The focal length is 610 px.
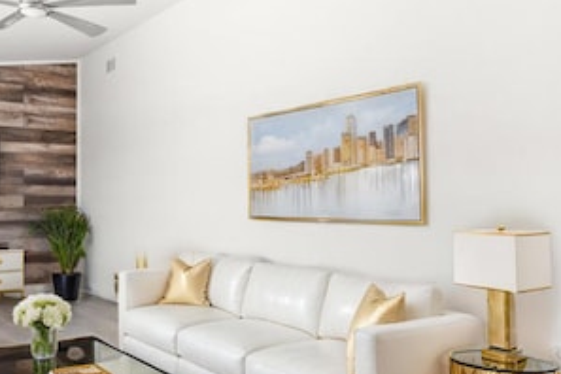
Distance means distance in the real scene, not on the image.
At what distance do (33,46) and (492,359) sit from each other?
19.3 feet

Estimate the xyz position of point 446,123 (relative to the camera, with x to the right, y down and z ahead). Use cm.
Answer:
(87, -33, 341)

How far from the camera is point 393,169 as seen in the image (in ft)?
12.0

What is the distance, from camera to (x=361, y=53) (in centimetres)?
390

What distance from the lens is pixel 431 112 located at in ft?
11.4

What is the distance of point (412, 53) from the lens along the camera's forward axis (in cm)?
359

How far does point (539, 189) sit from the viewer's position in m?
3.02

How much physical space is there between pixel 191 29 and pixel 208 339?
3.06 metres

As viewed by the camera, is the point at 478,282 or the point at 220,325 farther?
the point at 220,325

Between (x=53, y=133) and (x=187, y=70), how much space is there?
2.94 m

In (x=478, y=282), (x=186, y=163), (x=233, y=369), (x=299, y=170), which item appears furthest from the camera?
(x=186, y=163)

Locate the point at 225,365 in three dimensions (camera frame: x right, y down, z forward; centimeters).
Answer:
(-31, 97, 330)

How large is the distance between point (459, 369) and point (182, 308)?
213 cm

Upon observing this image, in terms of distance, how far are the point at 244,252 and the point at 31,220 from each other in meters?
3.82

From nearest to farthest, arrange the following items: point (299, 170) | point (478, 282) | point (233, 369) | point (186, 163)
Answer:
point (478, 282) < point (233, 369) < point (299, 170) < point (186, 163)

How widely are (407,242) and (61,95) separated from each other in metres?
5.59

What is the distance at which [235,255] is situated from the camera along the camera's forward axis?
16.2ft

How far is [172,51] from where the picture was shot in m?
5.76

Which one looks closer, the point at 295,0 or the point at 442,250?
the point at 442,250

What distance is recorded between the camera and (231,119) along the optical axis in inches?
197

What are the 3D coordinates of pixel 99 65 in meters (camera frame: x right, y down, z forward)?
(-2.19, -1.46, 7.18)

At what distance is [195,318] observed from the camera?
3961 millimetres
